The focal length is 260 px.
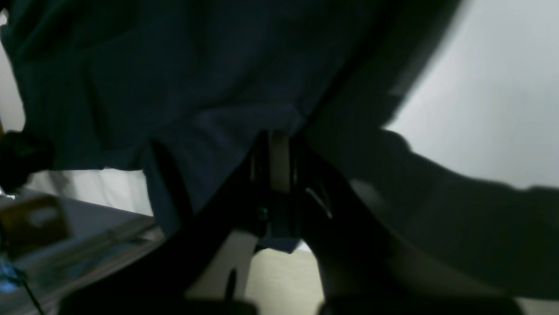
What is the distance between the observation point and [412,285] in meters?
0.05

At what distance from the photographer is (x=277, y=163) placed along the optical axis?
0.10 metres

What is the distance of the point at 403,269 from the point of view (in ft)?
0.17

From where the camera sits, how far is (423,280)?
0.05 m

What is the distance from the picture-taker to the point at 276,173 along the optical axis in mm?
95
